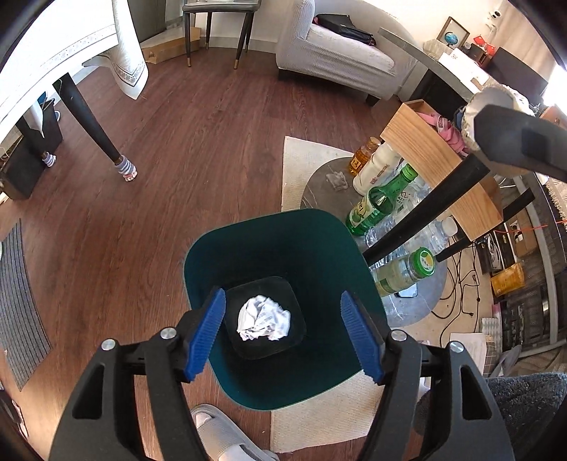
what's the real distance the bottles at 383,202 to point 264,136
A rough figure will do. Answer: ~54 cm
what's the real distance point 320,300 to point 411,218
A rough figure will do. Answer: ~24 cm
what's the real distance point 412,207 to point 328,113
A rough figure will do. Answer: ~79 cm
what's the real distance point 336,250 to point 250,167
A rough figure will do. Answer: ~46 cm
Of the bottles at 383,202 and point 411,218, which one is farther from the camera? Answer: the bottles at 383,202
